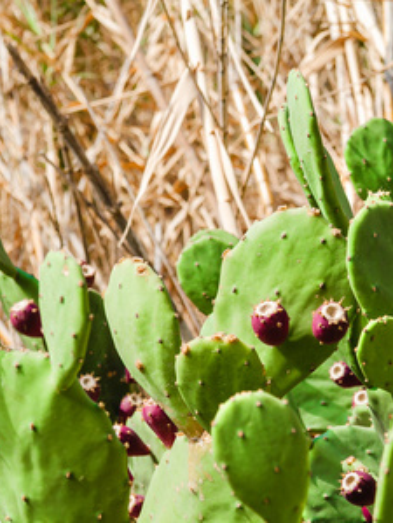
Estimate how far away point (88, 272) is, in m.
3.03
